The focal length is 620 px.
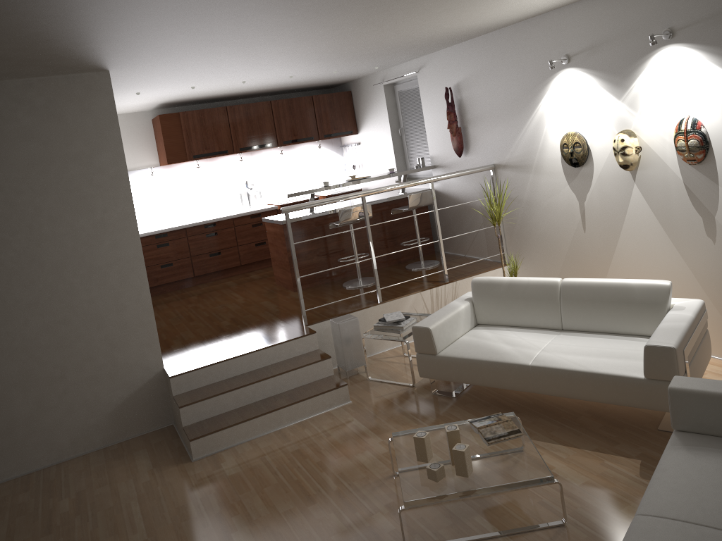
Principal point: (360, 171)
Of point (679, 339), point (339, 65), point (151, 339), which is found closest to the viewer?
point (679, 339)

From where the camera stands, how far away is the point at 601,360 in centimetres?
381

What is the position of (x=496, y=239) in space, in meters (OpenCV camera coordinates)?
(1.43, 0.72, 6.52)

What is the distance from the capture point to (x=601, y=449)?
3.56 metres

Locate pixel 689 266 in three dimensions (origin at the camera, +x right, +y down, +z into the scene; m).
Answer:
(2.42, 0.70, 4.54)

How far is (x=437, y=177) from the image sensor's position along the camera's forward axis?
6.03 meters

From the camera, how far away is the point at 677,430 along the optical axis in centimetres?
293

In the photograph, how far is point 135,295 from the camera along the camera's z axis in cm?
476

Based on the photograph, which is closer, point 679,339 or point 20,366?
point 679,339

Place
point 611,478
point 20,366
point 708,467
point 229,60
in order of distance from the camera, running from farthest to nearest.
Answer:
point 229,60
point 20,366
point 611,478
point 708,467

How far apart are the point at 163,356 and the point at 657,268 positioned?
4.04 meters

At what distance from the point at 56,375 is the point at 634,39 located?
195 inches

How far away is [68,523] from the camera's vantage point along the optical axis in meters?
3.68

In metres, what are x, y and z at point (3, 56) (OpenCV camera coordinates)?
(-2.11, -0.68, 3.65)

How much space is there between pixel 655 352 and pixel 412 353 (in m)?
2.49

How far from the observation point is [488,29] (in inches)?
229

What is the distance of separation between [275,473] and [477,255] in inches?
143

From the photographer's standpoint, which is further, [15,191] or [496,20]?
[496,20]

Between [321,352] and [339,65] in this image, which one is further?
[339,65]

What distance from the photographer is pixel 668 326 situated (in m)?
3.70

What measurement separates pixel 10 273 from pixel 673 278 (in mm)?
4874

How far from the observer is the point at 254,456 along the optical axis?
4.14 meters

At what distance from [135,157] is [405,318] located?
486cm
